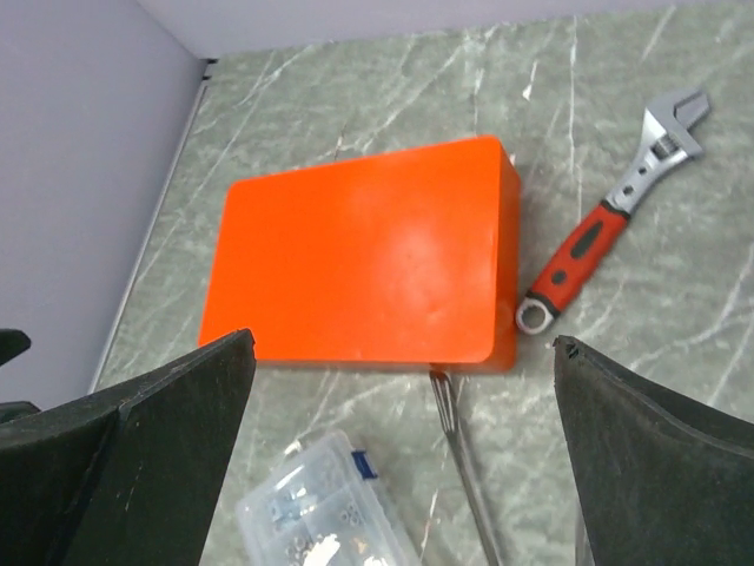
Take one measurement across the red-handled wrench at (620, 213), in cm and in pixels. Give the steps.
Physical size ~ 24.8 cm
Edges: (547, 327), (700, 90)
Size in pixels = sqrt((700 - 547)**2 + (327 - 90)**2) = 282 px
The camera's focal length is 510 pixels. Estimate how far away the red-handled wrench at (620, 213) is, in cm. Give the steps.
Depth = focal length * physical size / size in pixels = 510 * 24.8 / 282 = 44.9 cm
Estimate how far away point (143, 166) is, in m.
0.762
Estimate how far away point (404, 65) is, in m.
0.606
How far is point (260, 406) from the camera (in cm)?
55.4
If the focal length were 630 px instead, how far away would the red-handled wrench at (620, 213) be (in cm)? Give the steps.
Depth = focal length * physical size / size in pixels = 630 * 24.8 / 282 = 55.4 cm
